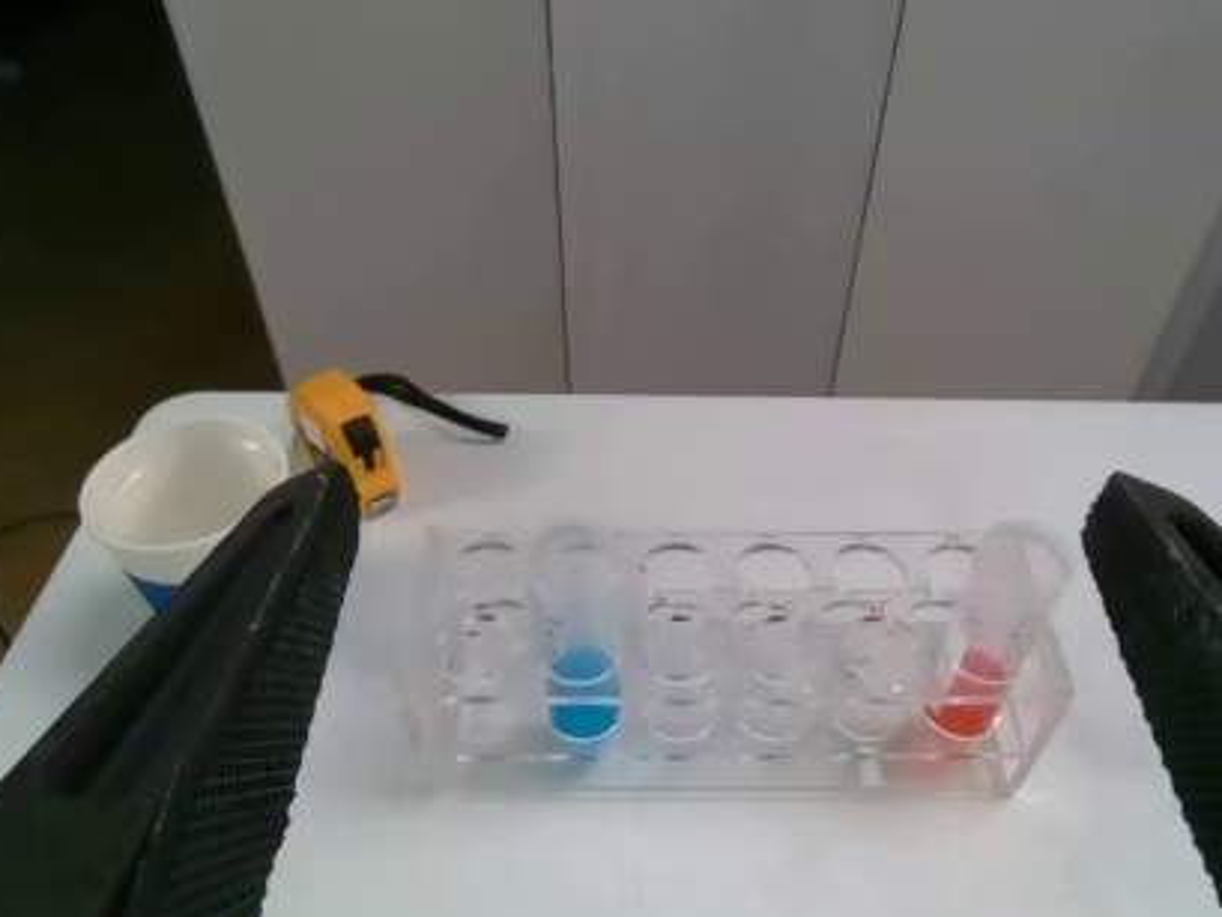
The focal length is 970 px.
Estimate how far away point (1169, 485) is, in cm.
49.5
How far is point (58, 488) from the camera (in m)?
1.580
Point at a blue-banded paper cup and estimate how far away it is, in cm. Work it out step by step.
Position in the image: (174, 488)
Opposite edges: (111, 556), (239, 418)
Size in pixels = √((239 - 111)² + (556 - 418)²) = 188 px
Actual size ≈ 7.7 cm
Distance from the camera = focal length × actual size / size in pixels = 970 × 7.7 / 188 = 39.7 cm
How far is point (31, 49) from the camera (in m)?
2.757
